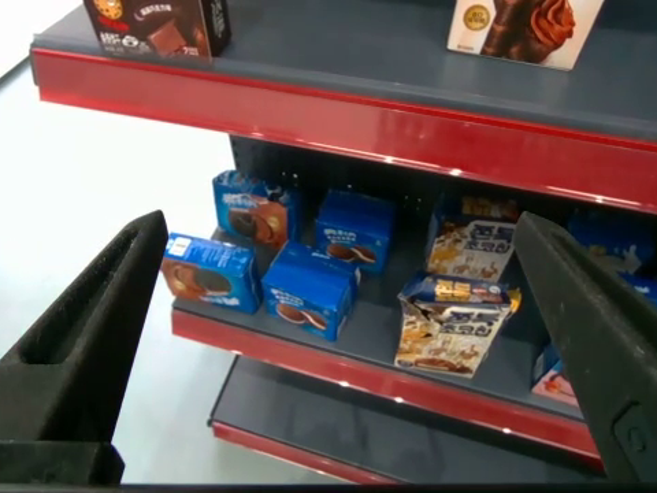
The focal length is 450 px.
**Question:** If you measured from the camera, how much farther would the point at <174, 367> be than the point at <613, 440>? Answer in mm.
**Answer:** about 1113 mm

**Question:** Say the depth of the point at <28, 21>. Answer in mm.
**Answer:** about 2291 mm

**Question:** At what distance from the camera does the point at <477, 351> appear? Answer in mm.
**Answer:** about 546 mm

